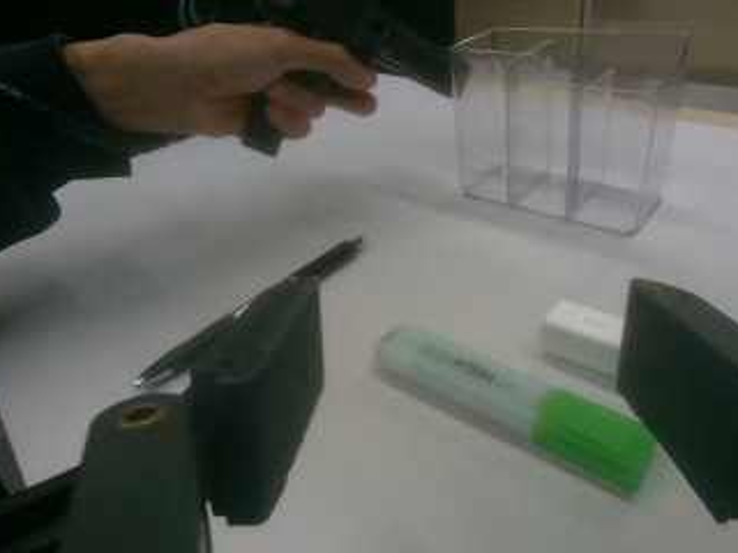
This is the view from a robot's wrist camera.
I'm about to grab the green-capped highlighter at x=598, y=438. How wide is it? Maybe 0.022 m.
Looking at this picture, how long is the green-capped highlighter at x=598, y=438? About 0.118 m, I think.
camera to the pen at x=169, y=365 distance pls About 0.240 m.
